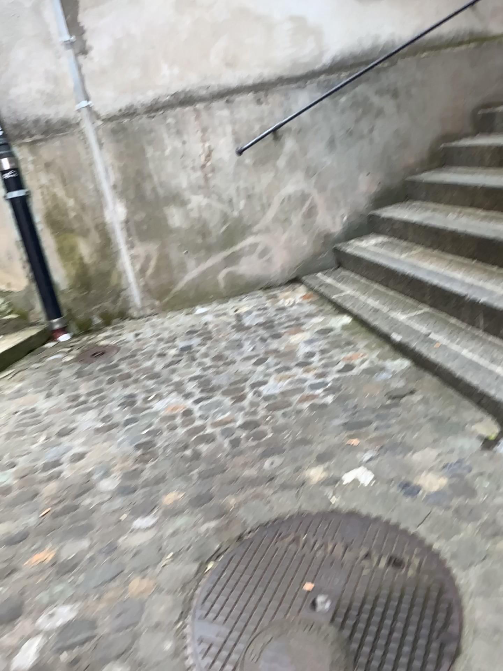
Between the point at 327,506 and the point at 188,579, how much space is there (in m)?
0.48

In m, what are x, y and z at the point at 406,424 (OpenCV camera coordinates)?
(0.58, 0.36, 2.09)

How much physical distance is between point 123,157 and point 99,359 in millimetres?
1384

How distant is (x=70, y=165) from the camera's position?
363 centimetres

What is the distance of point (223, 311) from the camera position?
355cm

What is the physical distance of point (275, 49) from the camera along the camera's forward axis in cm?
370

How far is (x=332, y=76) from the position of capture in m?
3.78

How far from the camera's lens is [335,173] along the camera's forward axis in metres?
3.92

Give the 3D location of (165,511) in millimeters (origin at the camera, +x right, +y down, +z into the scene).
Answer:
(-289, 621, 1895)

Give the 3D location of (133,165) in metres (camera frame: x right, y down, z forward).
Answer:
(-0.77, -1.08, 3.69)

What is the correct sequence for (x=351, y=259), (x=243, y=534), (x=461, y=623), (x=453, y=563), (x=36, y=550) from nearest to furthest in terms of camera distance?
(x=461, y=623)
(x=453, y=563)
(x=243, y=534)
(x=36, y=550)
(x=351, y=259)

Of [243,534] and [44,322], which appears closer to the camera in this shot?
[243,534]

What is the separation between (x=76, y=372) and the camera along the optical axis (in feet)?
10.2

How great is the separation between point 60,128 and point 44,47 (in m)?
0.48

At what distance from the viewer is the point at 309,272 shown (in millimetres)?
3973

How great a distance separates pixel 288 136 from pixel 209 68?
0.67 metres

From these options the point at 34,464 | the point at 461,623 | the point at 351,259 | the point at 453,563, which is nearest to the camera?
the point at 461,623

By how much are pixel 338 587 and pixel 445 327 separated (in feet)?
4.83

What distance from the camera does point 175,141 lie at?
3.71m

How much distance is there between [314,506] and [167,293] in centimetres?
240

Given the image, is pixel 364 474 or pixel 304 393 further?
pixel 304 393

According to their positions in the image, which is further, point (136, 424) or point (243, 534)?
point (136, 424)

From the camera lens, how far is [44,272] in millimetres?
3730
